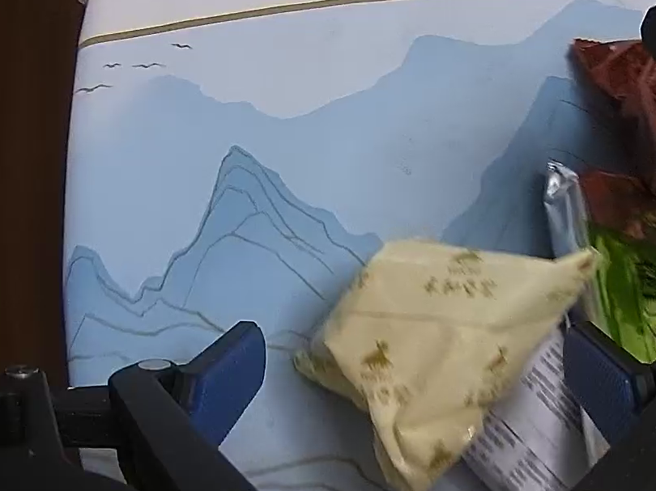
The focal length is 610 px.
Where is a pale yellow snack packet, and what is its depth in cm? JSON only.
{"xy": [447, 353], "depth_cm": 14.6}
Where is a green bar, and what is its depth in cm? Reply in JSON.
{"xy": [645, 296], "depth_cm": 18.5}
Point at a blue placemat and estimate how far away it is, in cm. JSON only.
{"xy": [277, 150], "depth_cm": 21.7}
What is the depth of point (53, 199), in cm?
93.1
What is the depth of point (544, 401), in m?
0.177
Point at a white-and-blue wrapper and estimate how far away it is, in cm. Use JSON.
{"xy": [524, 438], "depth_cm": 17.2}
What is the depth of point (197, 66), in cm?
22.5
